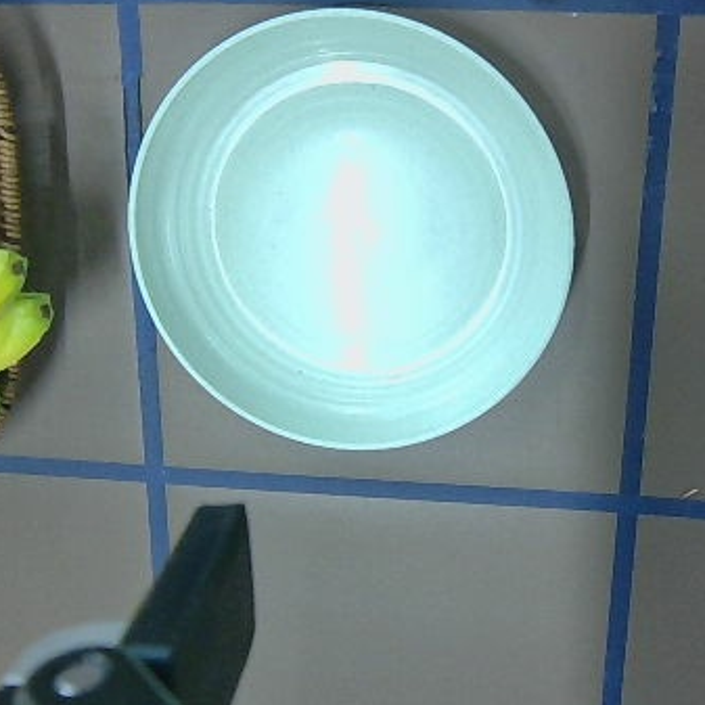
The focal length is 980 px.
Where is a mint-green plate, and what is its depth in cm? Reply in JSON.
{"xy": [352, 214], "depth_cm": 44.5}
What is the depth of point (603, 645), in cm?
50.1
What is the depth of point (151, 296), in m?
0.44
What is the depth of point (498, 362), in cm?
44.6
